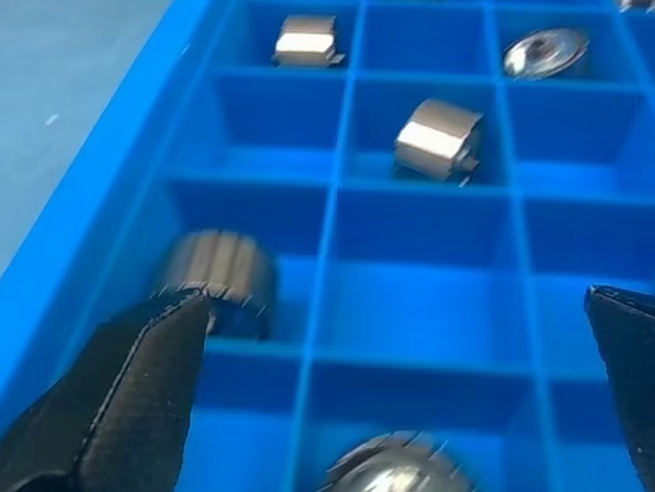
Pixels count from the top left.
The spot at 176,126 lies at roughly 0.169 m from the camera.
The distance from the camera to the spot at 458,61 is 0.236 m.
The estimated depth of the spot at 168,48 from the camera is 0.176 m.
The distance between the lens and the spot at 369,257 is 0.180 m.
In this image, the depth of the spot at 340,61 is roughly 0.223 m.
